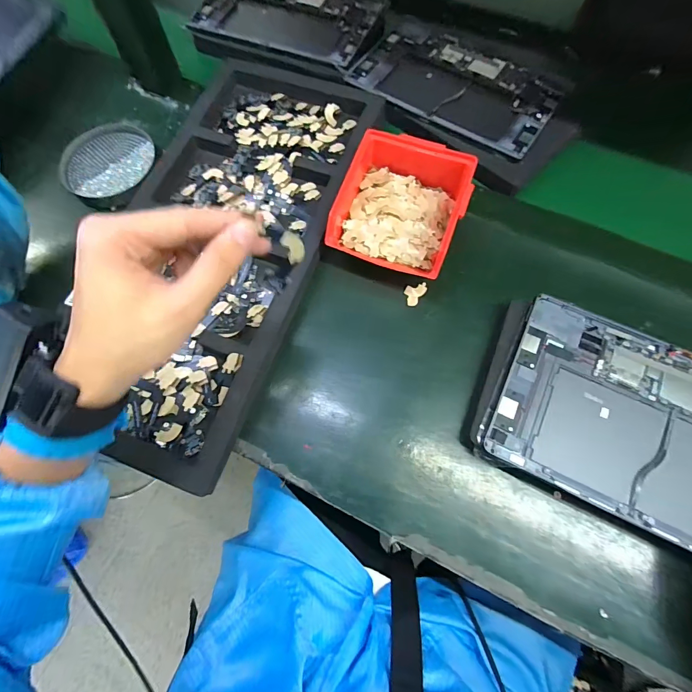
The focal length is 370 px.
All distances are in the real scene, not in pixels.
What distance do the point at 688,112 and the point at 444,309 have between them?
1.793 ft

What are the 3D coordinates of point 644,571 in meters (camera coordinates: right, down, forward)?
(0.243, 0.183, 0.312)

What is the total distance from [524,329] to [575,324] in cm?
4.9

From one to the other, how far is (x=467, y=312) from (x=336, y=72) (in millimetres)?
368

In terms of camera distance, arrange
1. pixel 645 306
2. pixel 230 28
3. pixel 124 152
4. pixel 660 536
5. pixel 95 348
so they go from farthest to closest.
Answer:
pixel 230 28 → pixel 124 152 → pixel 645 306 → pixel 660 536 → pixel 95 348

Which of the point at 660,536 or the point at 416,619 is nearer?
the point at 660,536

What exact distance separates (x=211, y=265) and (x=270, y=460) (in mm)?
208

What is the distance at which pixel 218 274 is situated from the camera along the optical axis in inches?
8.62

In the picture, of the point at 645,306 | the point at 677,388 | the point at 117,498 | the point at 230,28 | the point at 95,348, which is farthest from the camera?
the point at 117,498

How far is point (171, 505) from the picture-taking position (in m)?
0.997

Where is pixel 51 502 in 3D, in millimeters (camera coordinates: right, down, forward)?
(-176, 93, 220)

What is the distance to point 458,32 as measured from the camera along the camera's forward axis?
1.690 feet

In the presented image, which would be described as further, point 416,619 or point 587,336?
point 416,619

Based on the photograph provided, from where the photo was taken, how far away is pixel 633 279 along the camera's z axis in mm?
389

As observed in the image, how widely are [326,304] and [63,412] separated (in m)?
0.254

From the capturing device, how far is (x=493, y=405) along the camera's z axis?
34.2 centimetres

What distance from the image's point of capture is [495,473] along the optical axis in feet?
1.131

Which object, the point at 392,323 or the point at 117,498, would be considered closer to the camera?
the point at 392,323

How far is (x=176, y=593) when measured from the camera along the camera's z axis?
2.952 ft

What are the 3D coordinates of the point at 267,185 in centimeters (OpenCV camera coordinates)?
(-9.3, -19.0, 43.1)

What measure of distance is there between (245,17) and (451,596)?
0.833 m

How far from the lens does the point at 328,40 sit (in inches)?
20.04

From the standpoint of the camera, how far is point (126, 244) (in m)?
0.198
